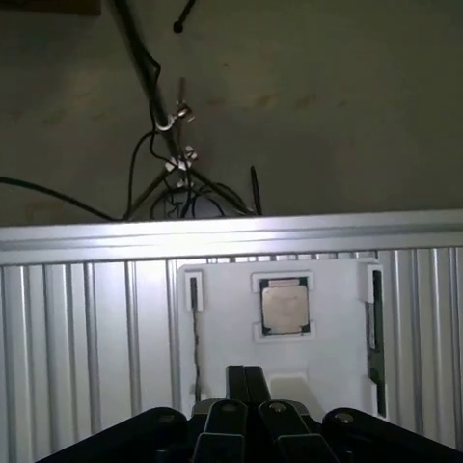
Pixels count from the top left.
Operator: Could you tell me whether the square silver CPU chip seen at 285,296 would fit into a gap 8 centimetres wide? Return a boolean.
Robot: true
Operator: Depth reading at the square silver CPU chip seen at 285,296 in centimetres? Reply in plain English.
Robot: Looks like 34.5 centimetres.
